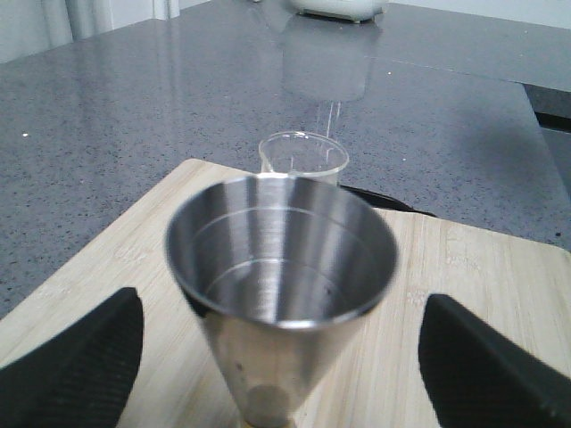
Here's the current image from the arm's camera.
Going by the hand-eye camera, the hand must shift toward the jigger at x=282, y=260 up.
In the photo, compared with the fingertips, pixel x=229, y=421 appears lower.
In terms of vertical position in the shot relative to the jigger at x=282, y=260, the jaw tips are further down.
